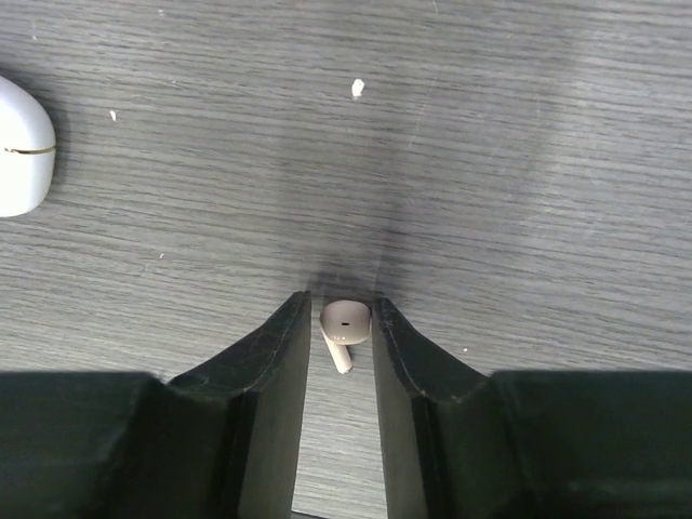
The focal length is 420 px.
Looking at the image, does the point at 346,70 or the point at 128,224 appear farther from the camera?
the point at 128,224

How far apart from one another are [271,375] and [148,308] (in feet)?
0.349

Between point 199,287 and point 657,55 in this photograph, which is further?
point 199,287

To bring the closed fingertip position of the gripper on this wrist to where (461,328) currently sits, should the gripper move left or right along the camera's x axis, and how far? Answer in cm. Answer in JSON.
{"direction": "right", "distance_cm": 4.3}

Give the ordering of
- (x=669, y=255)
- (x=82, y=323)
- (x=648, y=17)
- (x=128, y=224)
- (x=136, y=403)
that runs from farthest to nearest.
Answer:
(x=82, y=323)
(x=128, y=224)
(x=669, y=255)
(x=648, y=17)
(x=136, y=403)

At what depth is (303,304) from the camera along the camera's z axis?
0.134m

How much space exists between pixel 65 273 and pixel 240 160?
8.8 cm

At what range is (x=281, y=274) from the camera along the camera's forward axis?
5.95 inches

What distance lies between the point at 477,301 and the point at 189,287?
0.105 m

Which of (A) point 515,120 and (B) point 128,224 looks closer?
(A) point 515,120

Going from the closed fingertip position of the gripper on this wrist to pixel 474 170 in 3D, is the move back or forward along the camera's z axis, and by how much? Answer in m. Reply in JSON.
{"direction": "back", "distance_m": 0.021}

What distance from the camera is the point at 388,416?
0.318ft

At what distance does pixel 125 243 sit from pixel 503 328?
0.457 ft

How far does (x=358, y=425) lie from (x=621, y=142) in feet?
0.450

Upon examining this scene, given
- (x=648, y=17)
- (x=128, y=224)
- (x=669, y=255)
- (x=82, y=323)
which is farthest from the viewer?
(x=82, y=323)

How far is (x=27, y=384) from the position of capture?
0.033 m

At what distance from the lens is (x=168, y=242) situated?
0.499 ft

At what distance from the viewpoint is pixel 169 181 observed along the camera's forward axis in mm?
143

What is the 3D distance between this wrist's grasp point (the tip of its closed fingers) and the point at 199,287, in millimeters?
54

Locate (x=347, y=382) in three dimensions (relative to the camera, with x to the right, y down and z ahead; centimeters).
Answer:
(0.0, 4.8, 16.6)

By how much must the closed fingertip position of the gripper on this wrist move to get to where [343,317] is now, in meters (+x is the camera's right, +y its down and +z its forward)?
(0.001, 0.003, 0.001)

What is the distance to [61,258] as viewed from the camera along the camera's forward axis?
0.161m

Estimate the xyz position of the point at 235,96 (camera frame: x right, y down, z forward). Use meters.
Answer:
(-0.035, -0.050, 0.129)

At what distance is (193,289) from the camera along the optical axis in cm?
15.9

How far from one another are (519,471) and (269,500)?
6.2cm

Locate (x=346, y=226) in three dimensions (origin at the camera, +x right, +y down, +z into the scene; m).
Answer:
(0.000, -0.011, 0.141)

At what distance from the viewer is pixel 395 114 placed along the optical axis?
0.125 m
